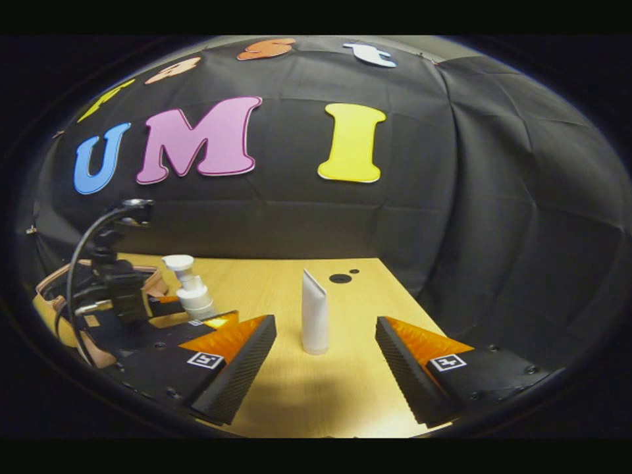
Query: If you measured straight from the point at x=245, y=196 to the point at x=430, y=125 with a ruler, what would you get?
a) 0.84 meters
b) 1.20 meters
c) 1.71 meters
d) 0.59 meters
Result: d) 0.59 meters
Query: Would you say the point at x=434, y=367 or the point at x=245, y=196 is farther from the camera?
a) the point at x=434, y=367
b) the point at x=245, y=196
Result: b) the point at x=245, y=196
Query: how much further back is the point at x=430, y=125 compared to the point at x=424, y=356
a) 0.49 meters
b) 0.35 meters
Result: b) 0.35 meters
Query: Camera-to-point at x=201, y=207 range?
a) 0.20 meters
b) 0.47 meters
c) 0.30 meters
Result: b) 0.47 meters
Query: What depth does the camera see the point at x=347, y=161 at?
a) 0.09 meters
b) 0.15 meters
c) 0.27 meters
d) 0.46 meters
Result: d) 0.46 meters
